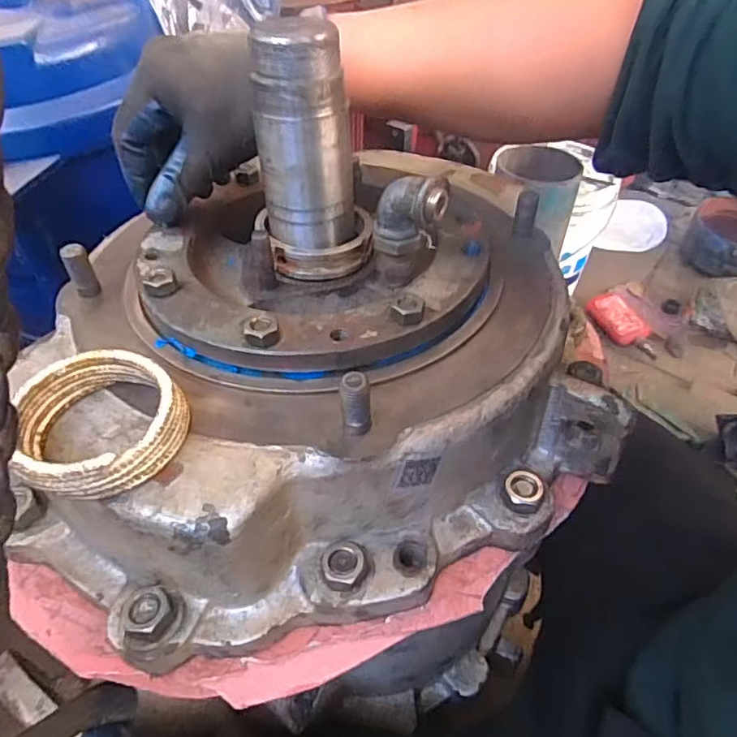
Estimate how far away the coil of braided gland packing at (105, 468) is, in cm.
29.1
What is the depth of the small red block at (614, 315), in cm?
133.8
